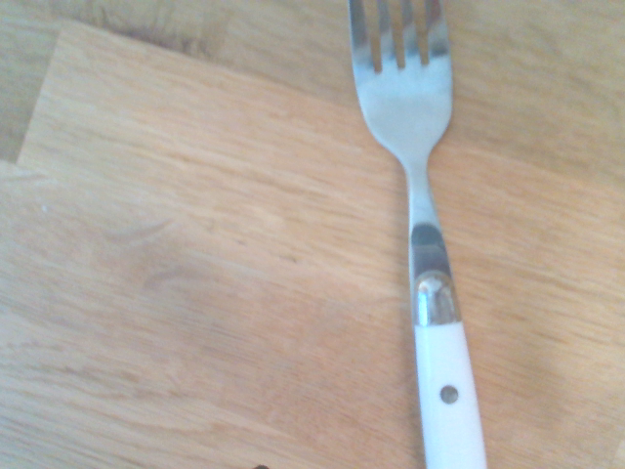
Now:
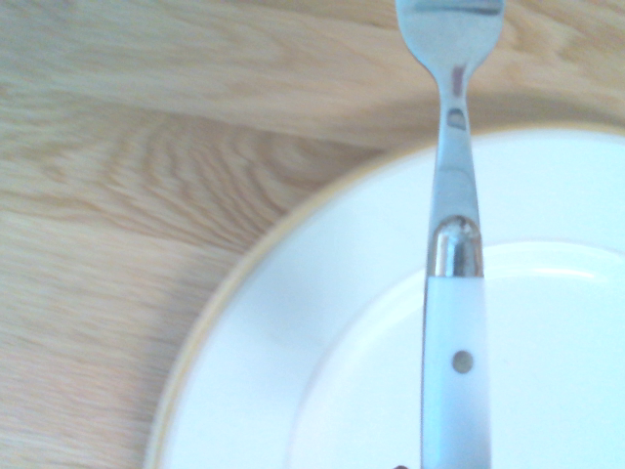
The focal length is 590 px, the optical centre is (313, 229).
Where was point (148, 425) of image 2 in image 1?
out of view
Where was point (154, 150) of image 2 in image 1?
out of view
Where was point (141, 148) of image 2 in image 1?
out of view
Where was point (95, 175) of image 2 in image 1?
out of view
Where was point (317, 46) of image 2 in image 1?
out of view
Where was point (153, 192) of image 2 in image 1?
out of view
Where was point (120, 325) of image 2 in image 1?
out of view
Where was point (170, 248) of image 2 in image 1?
out of view
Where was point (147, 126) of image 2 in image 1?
out of view
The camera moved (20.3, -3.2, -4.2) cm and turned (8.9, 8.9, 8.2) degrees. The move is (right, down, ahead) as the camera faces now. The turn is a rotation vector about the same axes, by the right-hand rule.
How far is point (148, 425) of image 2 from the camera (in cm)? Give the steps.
Match in image 1: out of view, so can't triangulate
Depth ≈ 21.7 cm
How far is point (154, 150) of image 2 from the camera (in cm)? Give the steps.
Match in image 1: out of view, so can't triangulate
Depth ≈ 22.9 cm
